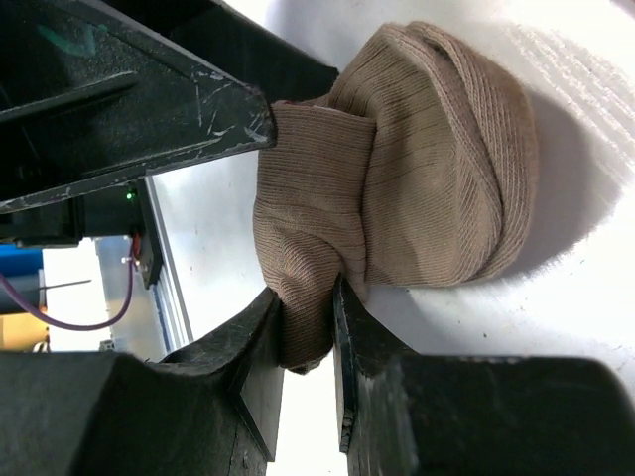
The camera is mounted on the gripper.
The camera depth at the surface at (182, 309) is 15 inches.
distance from the surface at (595, 75) to the surface at (182, 309) is roughly 15 inches
The estimated depth of the surface at (364, 80) from the camera is 5 inches.
The distance between the camera and the surface at (506, 92) comes out to 4 inches.
The Euclidean distance from the surface at (487, 18) to the surface at (340, 248) measures 3 inches.
A straight line from the surface at (364, 80) to the surface at (512, 97) would be 2 inches long.
The depth of the surface at (340, 248) is 5 inches.
